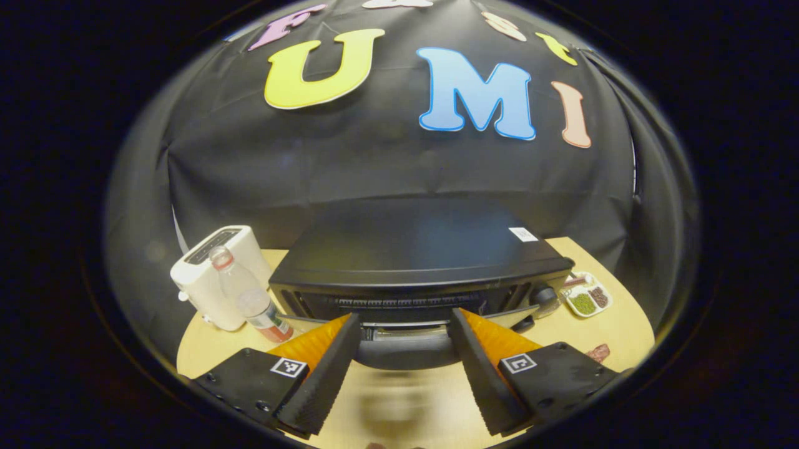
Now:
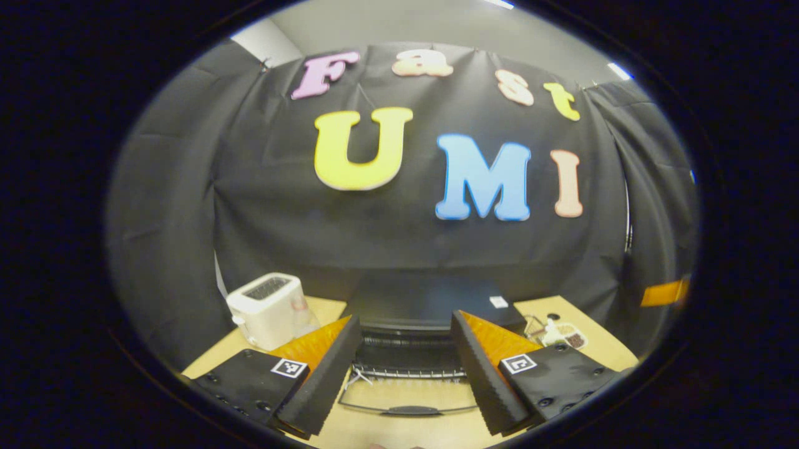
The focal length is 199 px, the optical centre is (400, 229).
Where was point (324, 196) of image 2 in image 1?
[278, 126]
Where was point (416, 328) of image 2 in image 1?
[403, 283]
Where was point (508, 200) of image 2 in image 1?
[510, 116]
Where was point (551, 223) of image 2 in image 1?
[559, 150]
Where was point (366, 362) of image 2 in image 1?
hidden
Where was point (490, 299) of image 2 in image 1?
[510, 230]
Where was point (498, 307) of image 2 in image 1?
[525, 241]
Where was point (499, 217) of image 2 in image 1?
[500, 133]
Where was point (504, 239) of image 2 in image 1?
[507, 161]
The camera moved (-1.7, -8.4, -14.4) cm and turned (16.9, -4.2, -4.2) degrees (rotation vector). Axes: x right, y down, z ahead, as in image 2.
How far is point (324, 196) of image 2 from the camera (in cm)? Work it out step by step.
In image 1: (278, 126)
Lens distortion: too large to triangulate
Depth by eye: about 61.1 cm
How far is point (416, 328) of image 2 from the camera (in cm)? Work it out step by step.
In image 1: (403, 283)
Lens distortion: too large to triangulate
Depth by eye: about 29.0 cm
